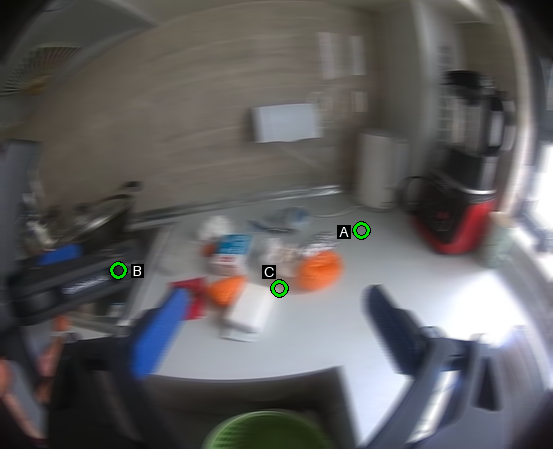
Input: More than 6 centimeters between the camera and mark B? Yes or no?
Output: Yes.
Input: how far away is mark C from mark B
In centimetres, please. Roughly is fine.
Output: It comes to 37 centimeters.
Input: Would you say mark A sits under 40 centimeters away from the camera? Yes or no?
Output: No.
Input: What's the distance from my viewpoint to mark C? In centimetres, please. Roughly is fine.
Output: Roughly 43 centimeters.
